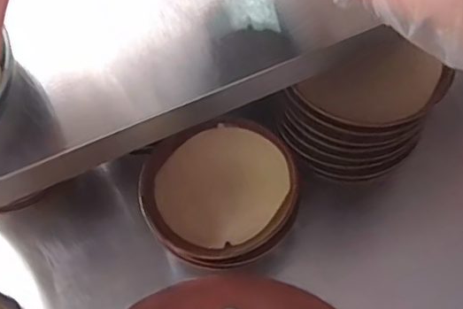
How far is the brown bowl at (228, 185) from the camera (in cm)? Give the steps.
Edge pixels: (137, 194), (299, 194)
Actual size ≈ 19.1 cm
Size in the image = 299 − 137 = 162 px
Focal length ≈ 540 px
Depth = focal length × actual size / size in the image = 540 × 19.1 / 162 = 63.7 cm
